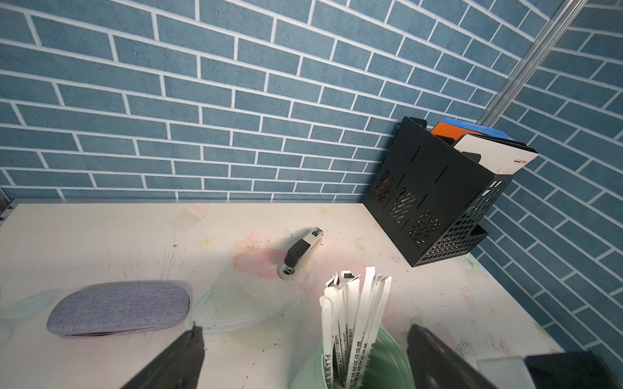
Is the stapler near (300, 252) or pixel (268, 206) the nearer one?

stapler near (300, 252)

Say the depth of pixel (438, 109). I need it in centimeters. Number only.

60.6

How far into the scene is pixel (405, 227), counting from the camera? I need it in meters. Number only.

0.575

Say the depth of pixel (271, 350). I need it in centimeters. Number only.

35.0

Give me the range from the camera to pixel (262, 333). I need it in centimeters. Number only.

36.5

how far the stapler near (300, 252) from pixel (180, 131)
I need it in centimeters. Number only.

33.7

